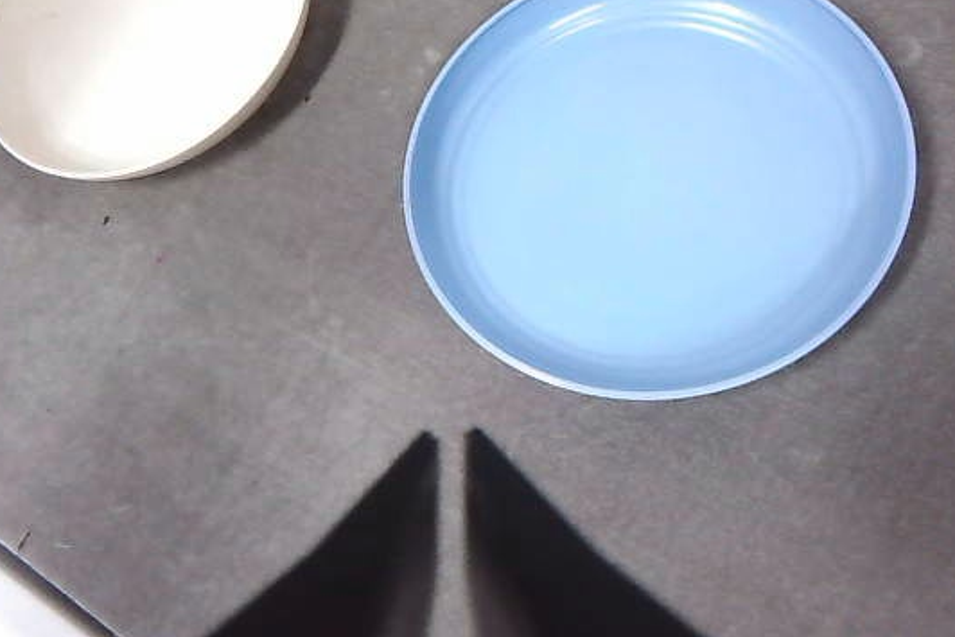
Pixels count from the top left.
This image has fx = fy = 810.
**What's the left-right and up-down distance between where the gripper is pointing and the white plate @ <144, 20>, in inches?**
left: 6.8 inches, then up: 1.3 inches

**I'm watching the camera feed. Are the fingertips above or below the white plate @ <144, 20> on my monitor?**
below

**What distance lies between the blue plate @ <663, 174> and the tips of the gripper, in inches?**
9.8 inches

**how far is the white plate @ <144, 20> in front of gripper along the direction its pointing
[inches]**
14.8 inches

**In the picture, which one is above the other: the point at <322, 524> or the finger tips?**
the finger tips

